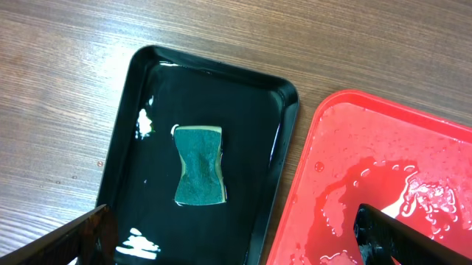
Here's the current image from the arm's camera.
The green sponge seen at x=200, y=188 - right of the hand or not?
no

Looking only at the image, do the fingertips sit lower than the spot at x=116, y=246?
No.

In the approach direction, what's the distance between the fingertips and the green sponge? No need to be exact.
144 mm or so.

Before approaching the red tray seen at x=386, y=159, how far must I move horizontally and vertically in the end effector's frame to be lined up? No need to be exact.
Aligning the claw with the red tray seen at x=386, y=159 in the gripper's own frame takes 193 mm to the right and 93 mm down.

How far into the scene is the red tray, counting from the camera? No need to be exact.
I'd estimate 306 mm.

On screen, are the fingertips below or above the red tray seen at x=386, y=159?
In the frame, the fingertips are below the red tray seen at x=386, y=159.

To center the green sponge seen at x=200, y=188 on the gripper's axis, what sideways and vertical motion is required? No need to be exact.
Move 40 mm to the left and 103 mm down.

